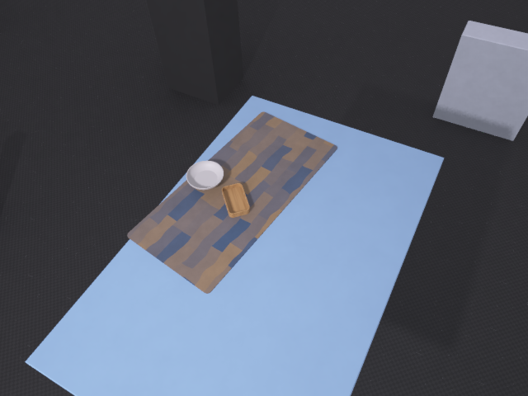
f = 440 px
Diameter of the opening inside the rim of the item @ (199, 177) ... 3.5 inches
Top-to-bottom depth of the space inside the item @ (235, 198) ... 0.5 inches
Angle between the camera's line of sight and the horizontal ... 52 degrees
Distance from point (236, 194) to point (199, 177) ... 4.2 inches
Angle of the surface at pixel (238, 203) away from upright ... 90 degrees
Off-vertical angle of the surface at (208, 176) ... 90 degrees
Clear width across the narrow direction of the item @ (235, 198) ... 1.8 inches
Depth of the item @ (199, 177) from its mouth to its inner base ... 0.7 inches
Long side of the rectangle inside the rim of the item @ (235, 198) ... 3.2 inches
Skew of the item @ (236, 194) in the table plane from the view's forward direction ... 14 degrees
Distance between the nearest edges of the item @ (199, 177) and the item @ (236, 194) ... 0.5 inches
